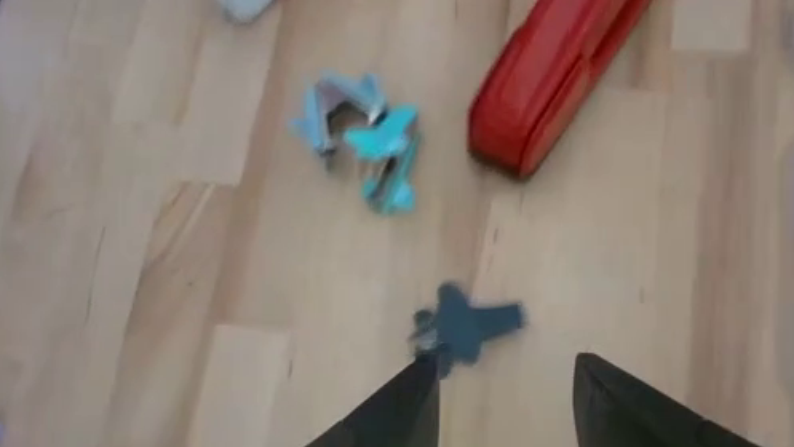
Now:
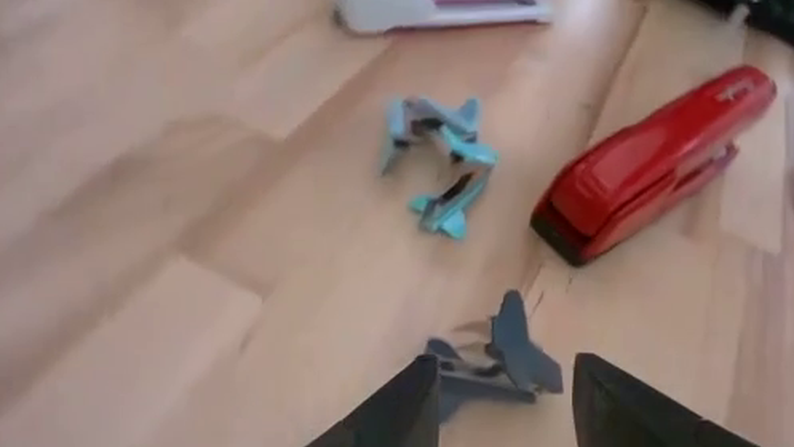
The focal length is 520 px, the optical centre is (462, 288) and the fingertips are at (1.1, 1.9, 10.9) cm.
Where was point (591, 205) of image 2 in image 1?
[507, 135]
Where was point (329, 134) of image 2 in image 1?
[274, 149]
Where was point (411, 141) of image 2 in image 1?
[329, 148]
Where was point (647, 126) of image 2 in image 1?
[538, 24]
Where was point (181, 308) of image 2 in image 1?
[238, 365]
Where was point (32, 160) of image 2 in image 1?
[95, 294]
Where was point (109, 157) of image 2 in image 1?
[135, 266]
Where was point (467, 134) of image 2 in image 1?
[375, 112]
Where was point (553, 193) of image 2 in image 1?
[472, 134]
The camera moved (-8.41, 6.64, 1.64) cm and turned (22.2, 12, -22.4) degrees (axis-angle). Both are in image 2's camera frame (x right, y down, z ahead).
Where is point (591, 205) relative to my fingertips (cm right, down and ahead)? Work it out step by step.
Same point in image 1: (507, 135)
Lens distortion: small
With the camera's turn undone = (507, 135) rotated by (-22.2, -12, 22.4) degrees = (414, 343)
Disparity in x = 414 - 591 = -177 px
Pixels from centre = 414 - 462 = -48 px
Depth = (focal length · move right - pixels from centre · move ahead) / disparity = (520 · (-8.41) - (-48) · 1.64) / (-177) = (-4373.2 - (-78.72)) / (-177) = -4294.48 / (-177) = 24.3 cm
Right of the camera = (x - centre x) · depth / focal length = (591 - 462) · 24.3 / 520 = 6.0 cm
Down from the camera = (y - centre y) · depth / focal length = (205 - 288) · 24.3 / 520 = -3.9 cm
Offset = (right, down, depth) - fingertips = (6.0, -3.9, 24.3) - (1.1, 1.9, 10.9) = (4.9, -5.8, 13.4) cm
Would the fingertips close on that exact spot? no
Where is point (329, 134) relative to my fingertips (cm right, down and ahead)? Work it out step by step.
Same point in image 1: (274, 149)
Lens distortion: small
With the camera's turn undone = (274, 149) rotated by (-22.2, -12, 22.4) degrees = (188, 261)
Disparity in x = 188 - 329 = -141 px
Pixels from centre = 188 - 462 = -274 px
Depth = (focal length · move right - pixels from centre · move ahead) / disparity = (520 · (-8.41) - (-274) · 1.64) / (-141) = (-4373.2 - (-449.36)) / (-141) = -3923.84 / (-141) = 27.8 cm
Right of the camera = (x - centre x) · depth / focal length = (329 - 462) · 27.8 / 520 = -7.1 cm
Down from the camera = (y - centre y) · depth / focal length = (134 - 288) · 27.8 / 520 = -8.2 cm
Offset = (right, down, depth) - fingertips = (-7.1, -8.2, 27.8) - (1.1, 1.9, 10.9) = (-8.2, -10.1, 16.9) cm
Would the fingertips close on that exact spot? no
